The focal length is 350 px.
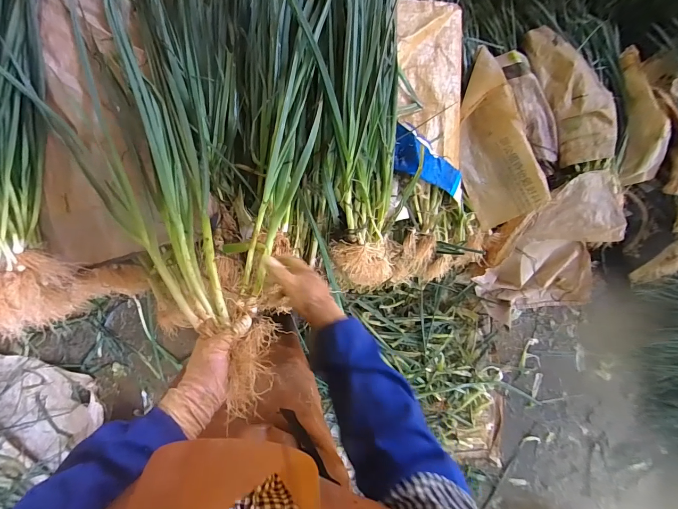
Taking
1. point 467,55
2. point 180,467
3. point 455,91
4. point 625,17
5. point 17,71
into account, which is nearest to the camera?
point 180,467

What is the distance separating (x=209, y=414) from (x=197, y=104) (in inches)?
21.33

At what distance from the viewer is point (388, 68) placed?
0.672m

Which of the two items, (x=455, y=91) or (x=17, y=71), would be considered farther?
(x=455, y=91)

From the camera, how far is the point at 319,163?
0.678m

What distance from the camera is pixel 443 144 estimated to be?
0.788m

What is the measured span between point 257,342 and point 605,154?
1.090 metres

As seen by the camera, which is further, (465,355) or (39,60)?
(465,355)

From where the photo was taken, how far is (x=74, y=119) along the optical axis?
620 millimetres

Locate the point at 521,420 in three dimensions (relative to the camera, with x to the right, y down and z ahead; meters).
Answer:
(0.775, 0.707, 1.541)

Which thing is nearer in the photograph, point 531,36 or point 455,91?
point 455,91

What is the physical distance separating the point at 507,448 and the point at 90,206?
5.889 ft

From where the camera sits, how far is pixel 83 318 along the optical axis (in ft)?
3.998

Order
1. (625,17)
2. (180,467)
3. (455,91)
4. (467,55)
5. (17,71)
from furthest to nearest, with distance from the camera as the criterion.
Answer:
(625,17), (467,55), (455,91), (17,71), (180,467)

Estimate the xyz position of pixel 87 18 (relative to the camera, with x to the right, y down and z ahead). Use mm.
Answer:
(-472, -441, 608)

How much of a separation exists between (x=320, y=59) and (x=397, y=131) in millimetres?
214

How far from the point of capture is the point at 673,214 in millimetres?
1137

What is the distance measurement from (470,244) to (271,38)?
696 mm

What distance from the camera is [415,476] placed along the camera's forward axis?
371mm

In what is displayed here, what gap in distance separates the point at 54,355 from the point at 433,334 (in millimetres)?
1379

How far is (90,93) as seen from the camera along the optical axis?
621 mm

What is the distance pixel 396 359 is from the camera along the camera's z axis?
50.60 inches

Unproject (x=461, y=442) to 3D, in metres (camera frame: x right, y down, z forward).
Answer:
(0.505, 0.781, 1.495)
